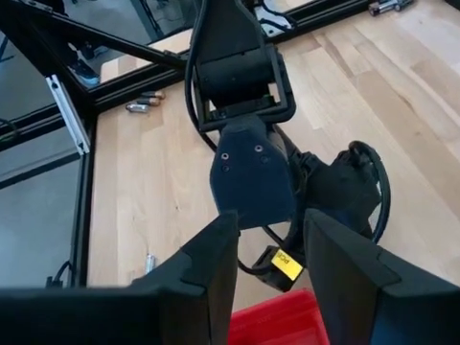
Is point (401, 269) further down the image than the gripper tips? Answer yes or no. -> Yes
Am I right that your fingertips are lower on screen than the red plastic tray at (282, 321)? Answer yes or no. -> No
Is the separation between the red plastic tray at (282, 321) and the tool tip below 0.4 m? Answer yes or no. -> Yes
